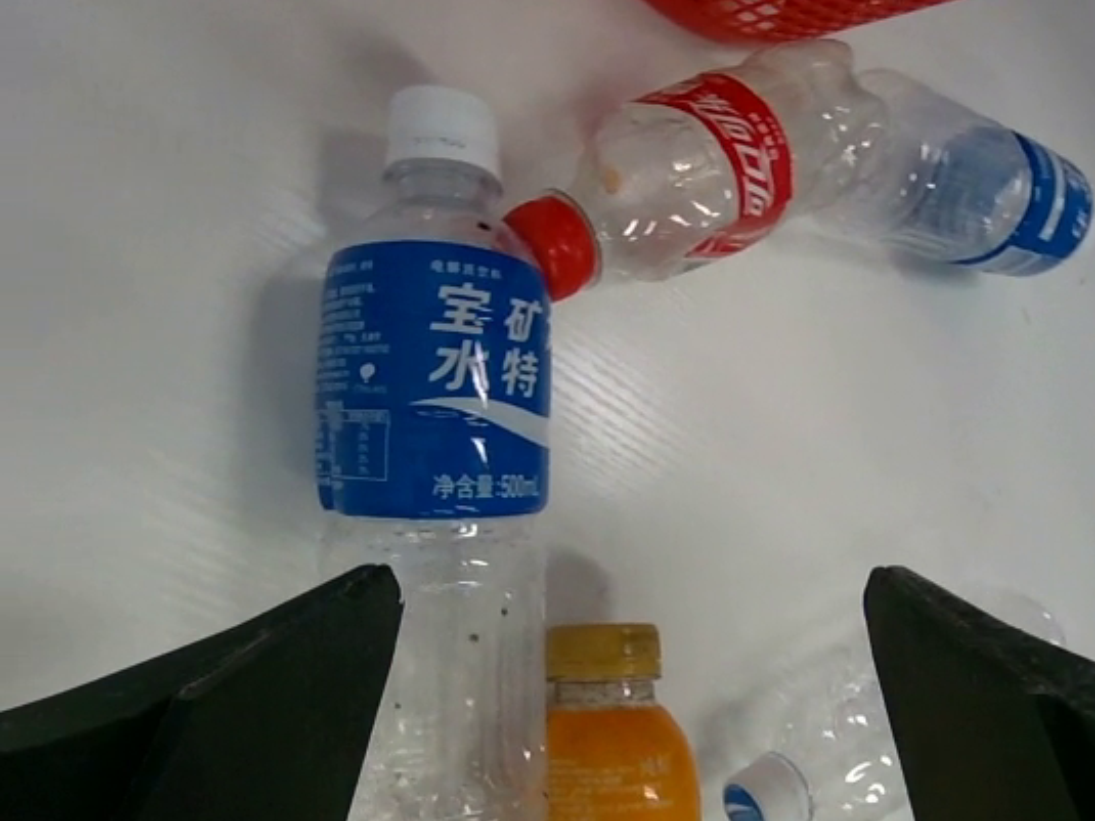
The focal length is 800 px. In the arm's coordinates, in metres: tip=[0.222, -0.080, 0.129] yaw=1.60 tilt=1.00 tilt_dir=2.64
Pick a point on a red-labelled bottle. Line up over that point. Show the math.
Red-labelled bottle: pixel (674, 173)
Spot straight below the gripper: (465, 540)
Offset right in the image: about 0.074 m
Offset up in the image: about 0.107 m
Image right, in the arm's axes = (cos(yaw), sin(yaw)) = (cos(1.60), sin(1.60)) = (-0.029, 1.000)
Image up, in the arm's axes = (-sin(yaw), cos(yaw)) = (-1.000, -0.029)
Move = offset right * image right + offset up * image up = 0.074 * (-0.029, 1.000) + 0.107 * (-1.000, -0.029) = (-0.109, 0.071) m
Goal = tip + move = (0.222, -0.080) + (-0.109, 0.071) = (0.113, -0.009) m
Length of the move = sqrt((-0.109)^2 + 0.071^2) = 0.130 m
Already lined up (within 0.02 m)? 0.130 >= 0.02, so no
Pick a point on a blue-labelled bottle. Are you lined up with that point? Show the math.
Blue-labelled bottle: pixel (432, 504)
Spot straight below the gripper: (465, 540)
Offset right in the image: about -0.010 m
Offset up in the image: about 0.009 m
Image right, in the arm's axes = (cos(yaw), sin(yaw)) = (cos(1.60), sin(1.60)) = (-0.029, 1.000)
Image up, in the arm's axes = (-sin(yaw), cos(yaw)) = (-1.000, -0.029)
Move = offset right * image right + offset up * image up = -0.010 * (-0.029, 1.000) + 0.009 * (-1.000, -0.029) = (-0.009, -0.010) m
Goal = tip + move = (0.222, -0.080) + (-0.009, -0.010) = (0.213, -0.090) m
Length of the move = sqrt((-0.009)^2 + (-0.010)^2) = 0.013 m
Lined up (within 0.02 m)? 0.013 < 0.02, so yes
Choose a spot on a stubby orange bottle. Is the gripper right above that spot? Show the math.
Stubby orange bottle: pixel (606, 809)
Spot straight below the gripper: (465, 540)
Offset right in the image: about 0.045 m
Offset up in the image: about -0.088 m
Image right, in the arm's axes = (cos(yaw), sin(yaw)) = (cos(1.60), sin(1.60)) = (-0.029, 1.000)
Image up, in the arm's axes = (-sin(yaw), cos(yaw)) = (-1.000, -0.029)
Move = offset right * image right + offset up * image up = 0.045 * (-0.029, 1.000) + (-0.088) * (-1.000, -0.029) = (0.087, 0.048) m
Goal = tip + move = (0.222, -0.080) + (0.087, 0.048) = (0.309, -0.032) m
Length of the move = sqrt(0.087^2 + 0.048^2) = 0.099 m
Lined up (within 0.02 m)? 0.099 >= 0.02, so no
